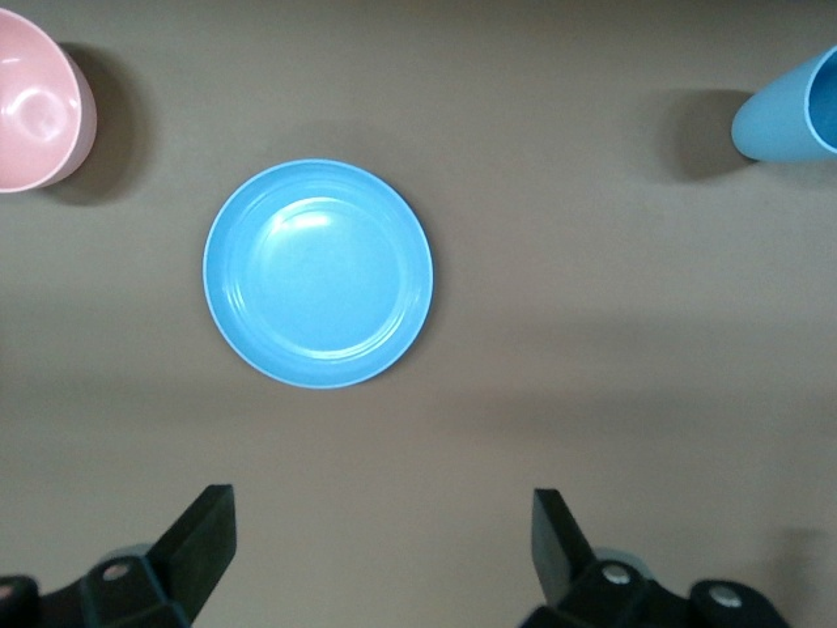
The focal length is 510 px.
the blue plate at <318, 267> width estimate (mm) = 199
